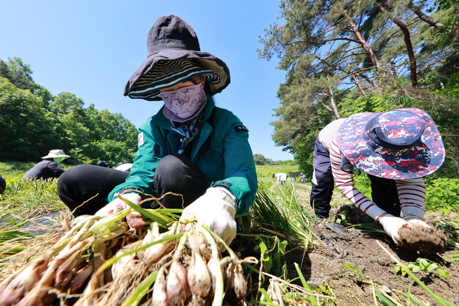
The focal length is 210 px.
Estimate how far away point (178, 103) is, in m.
0.73
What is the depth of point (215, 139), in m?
0.72
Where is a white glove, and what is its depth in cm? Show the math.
Position in the image: (215, 213)
Edge pixels: (198, 198), (235, 232)
Span in the image = sqrt((235 - 198)^2 + (232 - 198)^2) = 50 px
Actual span: about 11.7 cm
Distance from the camera = focal length * actual span / span in the image = 210 * 11.7 / 50 = 49.1 cm
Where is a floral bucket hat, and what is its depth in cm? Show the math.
Position in the image: (392, 143)
Edge pixels: (337, 137), (443, 149)
Span in the image = sqrt((443 - 337)^2 + (149 - 137)^2) = 107 px
Actual span: about 39.0 cm
Distance from the camera = focal length * actual span / span in the image = 210 * 39.0 / 107 = 76.5 cm
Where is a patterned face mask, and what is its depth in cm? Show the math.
Position in the image: (183, 103)
Edge pixels: (162, 112), (205, 93)
Span in the image = sqrt((205 - 162)^2 + (112 - 93)^2) = 47 px
Actual span: about 16.4 cm
Distance from the camera = focal length * actual span / span in the image = 210 * 16.4 / 47 = 73.3 cm
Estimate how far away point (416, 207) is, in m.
0.74
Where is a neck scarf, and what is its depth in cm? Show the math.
Position in the image: (186, 131)
Edge pixels: (178, 153), (202, 113)
Span in the image = sqrt((202 - 178)^2 + (153 - 113)^2) = 47 px
Actual span: about 17.0 cm
Distance from the camera = focal length * actual span / span in the image = 210 * 17.0 / 47 = 76.0 cm
